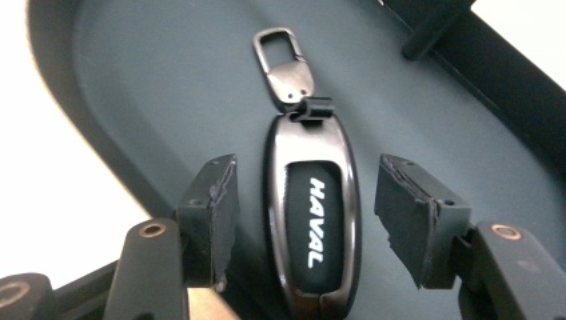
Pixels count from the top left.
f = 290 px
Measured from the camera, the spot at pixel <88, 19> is 149 mm away.
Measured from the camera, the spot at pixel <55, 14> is 135 mm away.
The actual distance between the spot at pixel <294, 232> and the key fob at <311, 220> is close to 7 mm.
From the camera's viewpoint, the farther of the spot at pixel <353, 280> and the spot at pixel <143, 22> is the spot at pixel <143, 22>.
